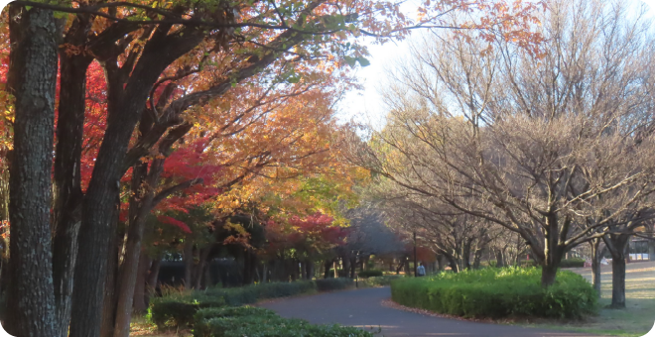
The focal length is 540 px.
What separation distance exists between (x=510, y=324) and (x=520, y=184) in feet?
13.3

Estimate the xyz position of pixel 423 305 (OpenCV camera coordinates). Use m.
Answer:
(3.73, 5.36, 21.06)

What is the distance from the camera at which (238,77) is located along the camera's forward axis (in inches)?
288

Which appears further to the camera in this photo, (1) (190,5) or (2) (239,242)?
(2) (239,242)

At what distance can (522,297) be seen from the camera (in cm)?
1599

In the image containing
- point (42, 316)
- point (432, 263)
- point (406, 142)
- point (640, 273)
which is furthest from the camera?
point (432, 263)

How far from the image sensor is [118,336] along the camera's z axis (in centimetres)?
1012

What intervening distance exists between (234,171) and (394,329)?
20.0ft

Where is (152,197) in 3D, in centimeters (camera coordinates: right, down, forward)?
(-326, 55, 1006)

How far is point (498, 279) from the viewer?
19391 millimetres

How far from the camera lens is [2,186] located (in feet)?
31.9

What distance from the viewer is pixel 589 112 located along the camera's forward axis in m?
13.8

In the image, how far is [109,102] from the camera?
7301 millimetres

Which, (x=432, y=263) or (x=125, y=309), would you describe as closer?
(x=125, y=309)

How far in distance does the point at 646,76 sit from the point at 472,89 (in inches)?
173

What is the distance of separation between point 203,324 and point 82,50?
183 inches

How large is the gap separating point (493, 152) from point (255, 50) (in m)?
9.57

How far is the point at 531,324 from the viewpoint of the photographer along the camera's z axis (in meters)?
15.1

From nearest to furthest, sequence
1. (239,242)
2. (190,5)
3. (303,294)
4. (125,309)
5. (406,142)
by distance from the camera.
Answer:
(190,5), (125,309), (406,142), (239,242), (303,294)

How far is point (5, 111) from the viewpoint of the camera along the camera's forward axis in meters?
6.99

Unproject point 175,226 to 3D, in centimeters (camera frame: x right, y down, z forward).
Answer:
(-516, 197, 1831)

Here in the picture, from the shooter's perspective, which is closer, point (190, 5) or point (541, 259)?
point (190, 5)

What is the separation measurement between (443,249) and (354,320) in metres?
17.9
